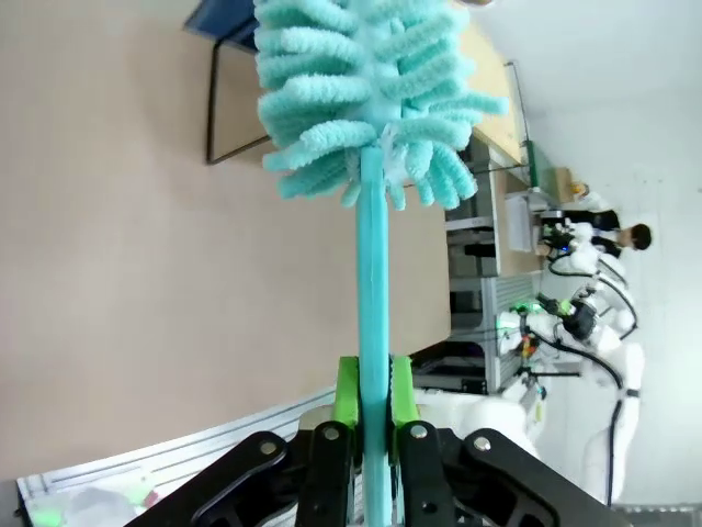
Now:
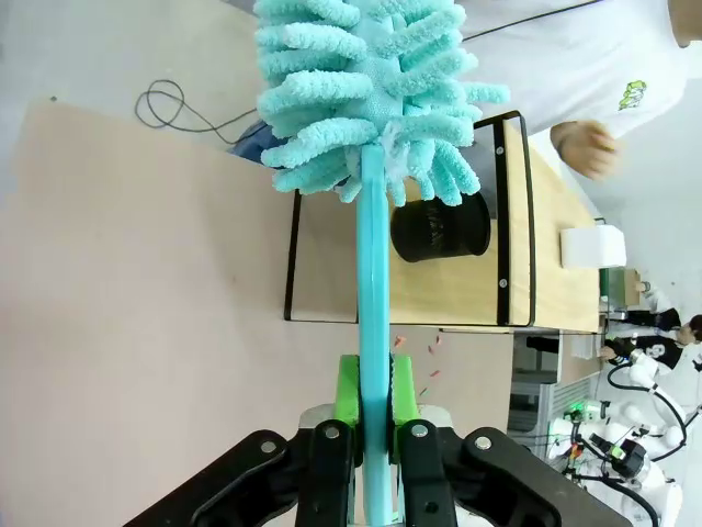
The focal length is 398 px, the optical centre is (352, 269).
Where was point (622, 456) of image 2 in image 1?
[572, 310]
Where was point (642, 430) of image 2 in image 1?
[589, 292]
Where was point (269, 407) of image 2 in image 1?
[196, 250]
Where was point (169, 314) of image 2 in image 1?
[93, 154]
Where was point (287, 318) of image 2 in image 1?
[209, 162]
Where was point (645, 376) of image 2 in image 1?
[587, 262]
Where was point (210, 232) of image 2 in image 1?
[131, 80]
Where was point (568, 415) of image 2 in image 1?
[514, 310]
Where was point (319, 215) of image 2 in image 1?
[235, 71]
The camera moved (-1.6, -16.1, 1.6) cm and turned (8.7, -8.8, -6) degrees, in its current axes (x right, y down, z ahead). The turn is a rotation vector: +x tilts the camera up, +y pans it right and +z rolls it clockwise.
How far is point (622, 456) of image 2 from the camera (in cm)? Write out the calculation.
Match in image 1: (572, 310)
Lens distortion: too large to triangulate
Estimated depth ≈ 72.7 cm
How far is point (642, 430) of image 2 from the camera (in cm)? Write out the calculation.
Match in image 1: (589, 292)
Lens distortion: too large to triangulate
Estimated depth ≈ 78.8 cm
